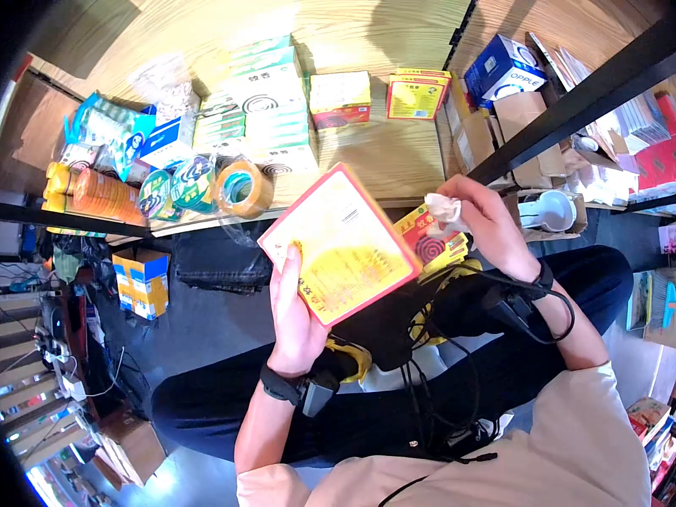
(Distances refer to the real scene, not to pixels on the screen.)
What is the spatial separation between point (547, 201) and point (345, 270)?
553 mm

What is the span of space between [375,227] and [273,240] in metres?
0.116

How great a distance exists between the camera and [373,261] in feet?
0.821

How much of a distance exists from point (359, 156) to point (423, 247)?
0.895 ft

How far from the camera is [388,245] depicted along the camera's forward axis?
23.9 centimetres

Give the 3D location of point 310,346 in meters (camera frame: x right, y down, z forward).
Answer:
(-0.033, 0.107, 0.288)

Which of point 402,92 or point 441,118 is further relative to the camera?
point 441,118

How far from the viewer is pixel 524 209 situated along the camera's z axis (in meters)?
0.475

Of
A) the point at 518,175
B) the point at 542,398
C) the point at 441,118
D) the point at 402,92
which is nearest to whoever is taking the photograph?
the point at 542,398

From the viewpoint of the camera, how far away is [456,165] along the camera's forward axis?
604mm

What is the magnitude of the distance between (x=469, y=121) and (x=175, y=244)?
0.946 metres

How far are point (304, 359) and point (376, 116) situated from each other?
0.608 m

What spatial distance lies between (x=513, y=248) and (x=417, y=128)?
0.509 m

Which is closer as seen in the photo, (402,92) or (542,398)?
(542,398)

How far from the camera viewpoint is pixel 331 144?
2.065ft

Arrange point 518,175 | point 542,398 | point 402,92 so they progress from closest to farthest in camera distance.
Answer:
point 542,398 → point 518,175 → point 402,92

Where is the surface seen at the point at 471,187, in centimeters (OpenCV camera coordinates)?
(15.3, -7.9, 26.7)

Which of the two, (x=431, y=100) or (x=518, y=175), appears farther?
(x=431, y=100)

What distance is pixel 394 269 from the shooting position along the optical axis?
244 mm

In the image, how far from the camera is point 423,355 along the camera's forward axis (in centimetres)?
64.8

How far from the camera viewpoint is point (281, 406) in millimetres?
283

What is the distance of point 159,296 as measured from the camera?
754mm

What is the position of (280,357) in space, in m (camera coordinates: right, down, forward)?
(-0.068, 0.117, 0.277)
